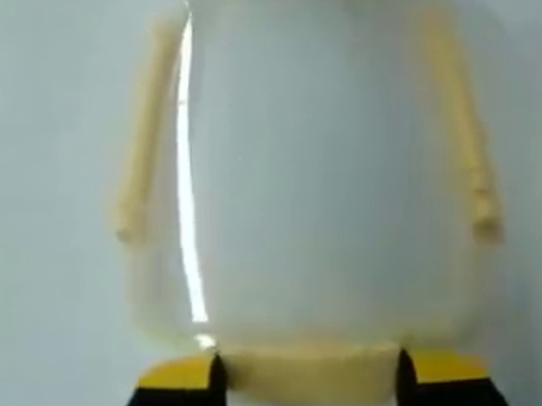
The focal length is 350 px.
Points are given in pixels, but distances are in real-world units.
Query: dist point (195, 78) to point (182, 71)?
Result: 1.0 centimeters
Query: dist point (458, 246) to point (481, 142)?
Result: 5.1 centimeters
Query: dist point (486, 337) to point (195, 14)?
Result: 22.1 centimeters
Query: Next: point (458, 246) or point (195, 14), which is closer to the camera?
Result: point (458, 246)
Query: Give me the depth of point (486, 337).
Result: 11.1 centimeters
